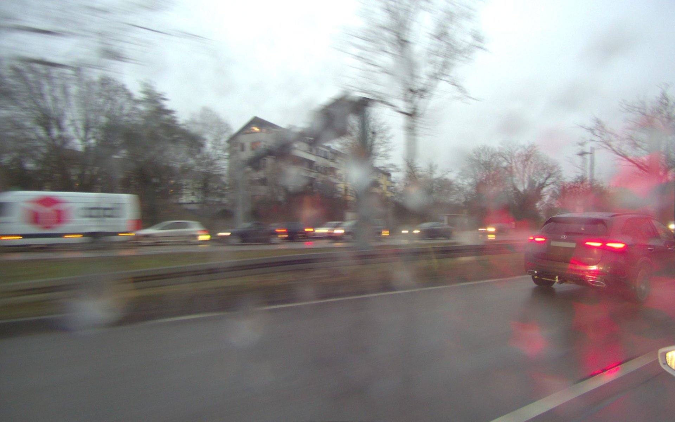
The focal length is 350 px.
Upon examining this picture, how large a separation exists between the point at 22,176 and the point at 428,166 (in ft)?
142

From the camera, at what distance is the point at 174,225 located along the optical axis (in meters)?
21.1

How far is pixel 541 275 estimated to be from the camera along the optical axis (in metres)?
6.07

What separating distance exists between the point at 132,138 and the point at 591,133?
38974mm

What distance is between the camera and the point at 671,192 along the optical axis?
1697 cm

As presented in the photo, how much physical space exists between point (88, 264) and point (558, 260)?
10.6 metres

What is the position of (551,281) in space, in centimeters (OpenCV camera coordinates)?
(363, 113, 595)

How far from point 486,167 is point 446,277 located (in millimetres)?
49355

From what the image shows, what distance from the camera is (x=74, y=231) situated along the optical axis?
15.9m

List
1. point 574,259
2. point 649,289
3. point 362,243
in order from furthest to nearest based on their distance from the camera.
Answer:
point 362,243, point 649,289, point 574,259

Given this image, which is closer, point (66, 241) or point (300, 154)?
point (66, 241)

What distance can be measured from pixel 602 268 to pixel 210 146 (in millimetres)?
40920

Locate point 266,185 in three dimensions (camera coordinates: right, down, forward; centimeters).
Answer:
(-1180, -436, 5546)

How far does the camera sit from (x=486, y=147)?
2577 inches

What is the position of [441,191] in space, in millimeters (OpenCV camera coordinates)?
(14255, -2905, 48524)

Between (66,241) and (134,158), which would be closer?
(66,241)

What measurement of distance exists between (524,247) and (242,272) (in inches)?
207

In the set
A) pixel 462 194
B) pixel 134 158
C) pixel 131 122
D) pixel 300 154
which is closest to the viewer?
pixel 131 122

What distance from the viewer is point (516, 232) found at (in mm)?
6474

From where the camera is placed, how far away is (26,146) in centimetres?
2718

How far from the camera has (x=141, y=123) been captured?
34.8m

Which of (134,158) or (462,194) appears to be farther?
(462,194)

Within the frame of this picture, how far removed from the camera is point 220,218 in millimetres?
48305
